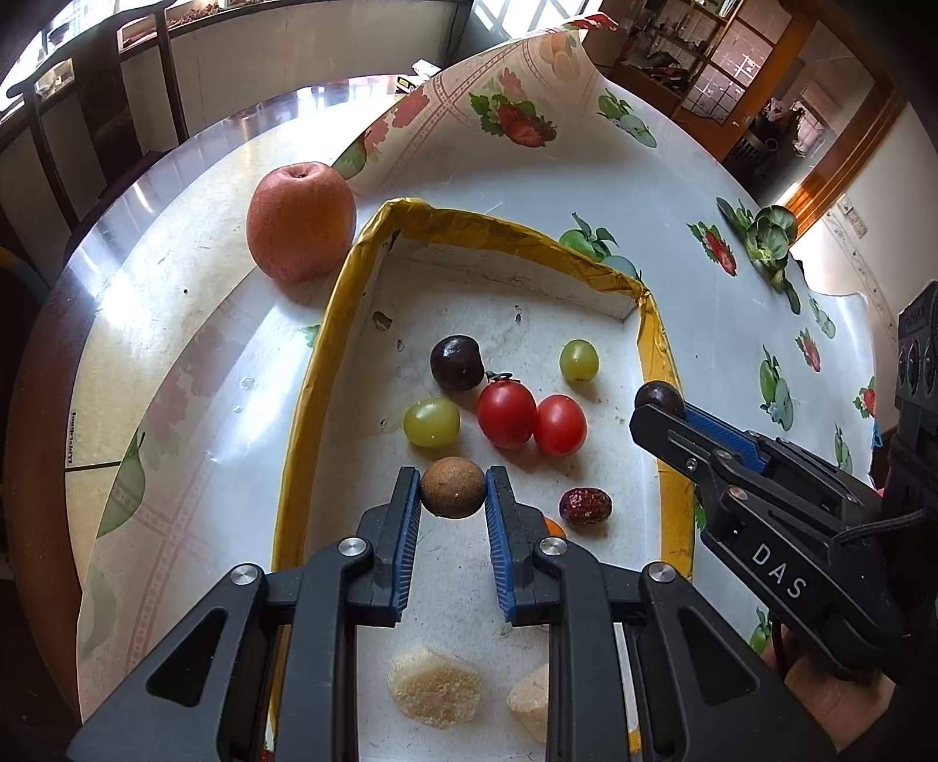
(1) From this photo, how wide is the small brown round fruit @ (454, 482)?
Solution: Something like 0.8 inches.
